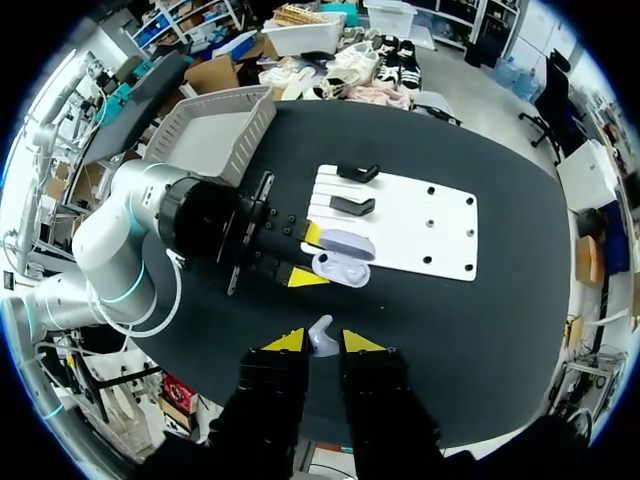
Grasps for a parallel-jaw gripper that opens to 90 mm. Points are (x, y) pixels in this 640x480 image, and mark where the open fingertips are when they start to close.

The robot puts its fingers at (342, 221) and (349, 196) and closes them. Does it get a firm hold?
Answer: Yes

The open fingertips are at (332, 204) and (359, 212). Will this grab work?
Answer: No

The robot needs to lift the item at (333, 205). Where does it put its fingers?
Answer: [[349, 221], [353, 197]]

